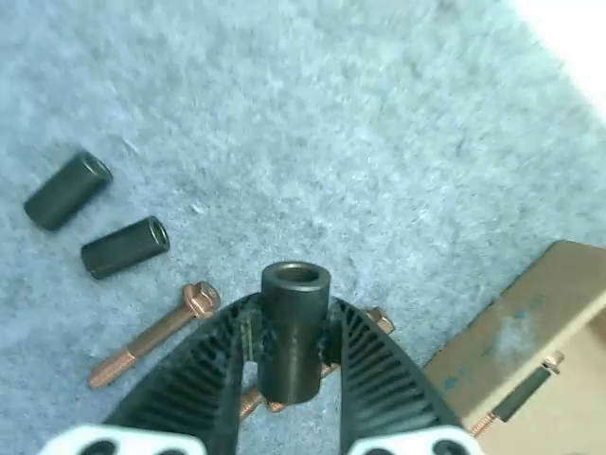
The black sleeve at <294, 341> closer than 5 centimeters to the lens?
Nope.
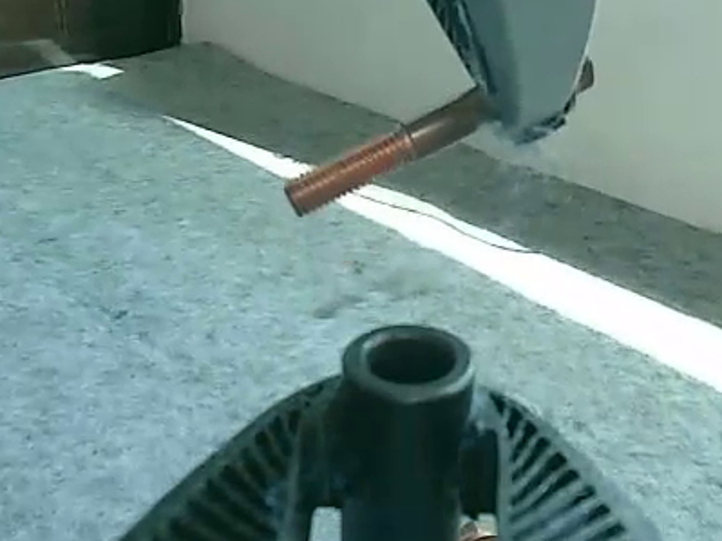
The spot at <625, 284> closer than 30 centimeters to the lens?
Nope.
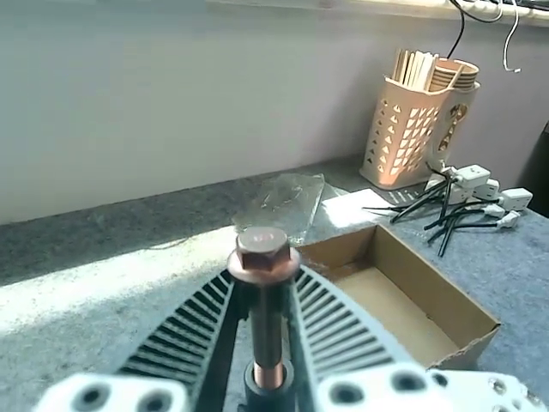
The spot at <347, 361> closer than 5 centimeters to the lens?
Nope.
